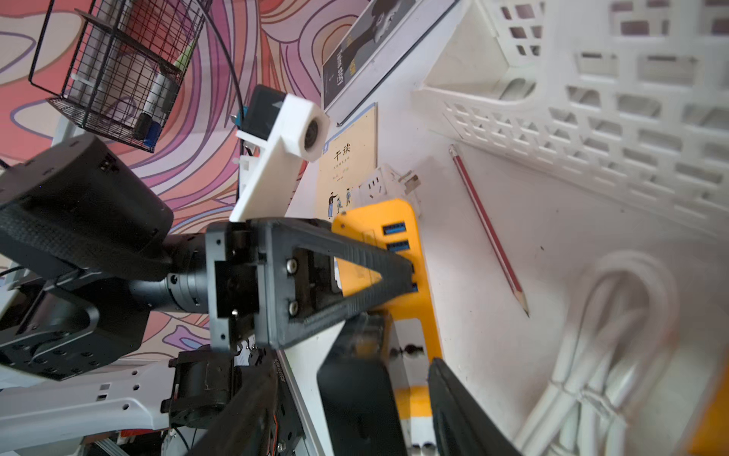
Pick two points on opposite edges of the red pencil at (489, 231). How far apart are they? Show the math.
Real span: about 18.4 cm
Edges: (450, 144), (528, 315)
Span in the image = sqrt((528 - 450)^2 + (315 - 144)^2) = 188 px
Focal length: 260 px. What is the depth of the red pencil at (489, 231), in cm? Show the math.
Distance = focal length * real span / span in the image = 260 * 18.4 / 188 = 25.4 cm
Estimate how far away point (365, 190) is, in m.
0.308
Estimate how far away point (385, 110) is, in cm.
42.7
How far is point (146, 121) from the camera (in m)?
0.366
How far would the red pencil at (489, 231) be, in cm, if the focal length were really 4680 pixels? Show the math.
Distance = focal length * real span / span in the image = 4680 * 18.4 / 188 = 458.0 cm
